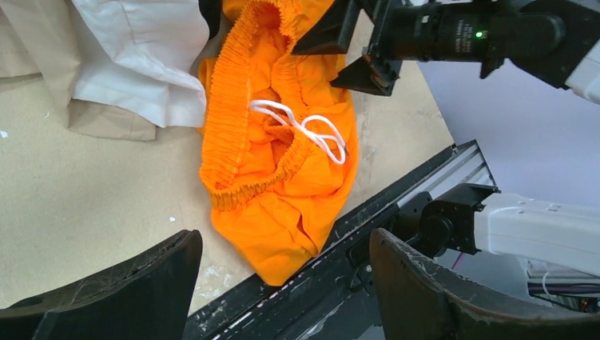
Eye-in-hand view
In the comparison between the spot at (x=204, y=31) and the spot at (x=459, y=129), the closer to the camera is the spot at (x=204, y=31).
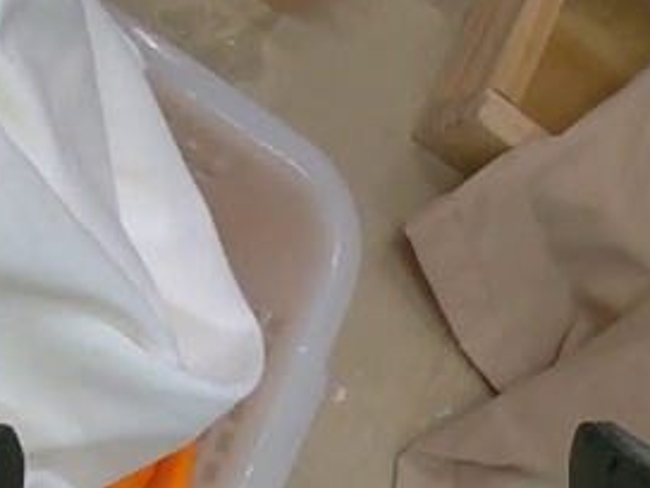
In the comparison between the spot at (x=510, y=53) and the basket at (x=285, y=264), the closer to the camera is the basket at (x=285, y=264).
